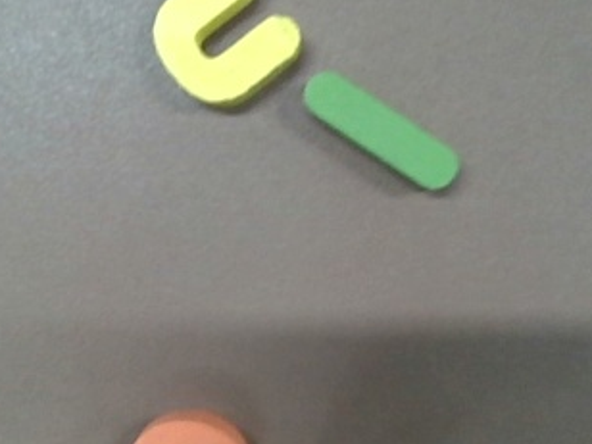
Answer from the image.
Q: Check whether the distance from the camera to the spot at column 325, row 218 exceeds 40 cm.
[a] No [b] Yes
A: a
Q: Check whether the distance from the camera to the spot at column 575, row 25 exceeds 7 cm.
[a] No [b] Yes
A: b
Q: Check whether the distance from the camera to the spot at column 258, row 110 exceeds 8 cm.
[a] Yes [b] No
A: a
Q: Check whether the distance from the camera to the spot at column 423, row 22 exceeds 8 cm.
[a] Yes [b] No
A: a
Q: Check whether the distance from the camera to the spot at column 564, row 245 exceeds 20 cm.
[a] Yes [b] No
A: b
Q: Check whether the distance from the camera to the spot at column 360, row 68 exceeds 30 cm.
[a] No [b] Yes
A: a
